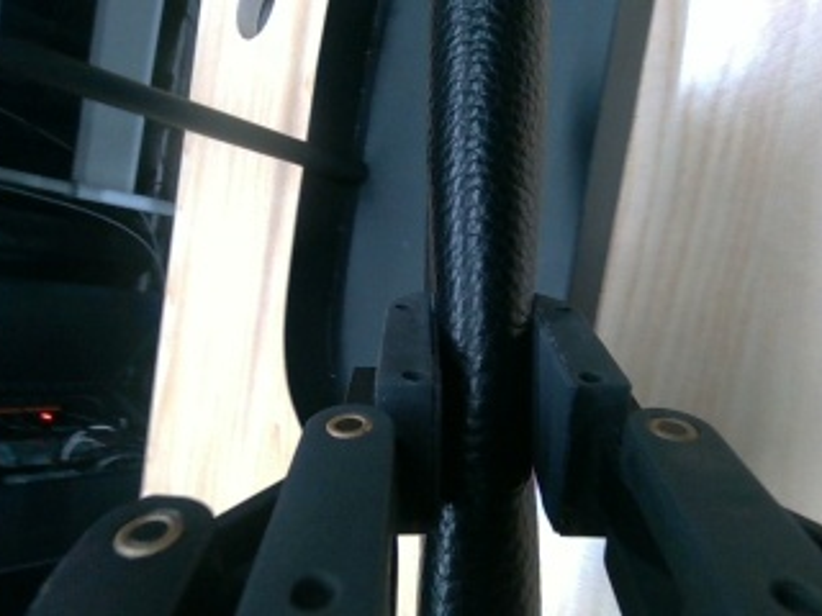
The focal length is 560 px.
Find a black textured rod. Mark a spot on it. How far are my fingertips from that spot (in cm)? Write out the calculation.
Where the fingertips would meet: at (471, 345), depth ≈ 11.4 cm
Black textured rod: at (479, 581), depth ≈ 8.7 cm
Ahead = object depth - fingertip depth = 8.7 - 11.4 = -2.7 cm
Right of the fingertips ≈ -0.1 cm
Down from the fingertips ≈ 3.5 cm
Total distance = √(ahead² + right² + down²) = √((-2.7)² + (-0.1)² + 3.5²) = 4.4 cm
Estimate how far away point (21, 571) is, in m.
1.392
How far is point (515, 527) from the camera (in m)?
0.089
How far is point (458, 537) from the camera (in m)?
0.088
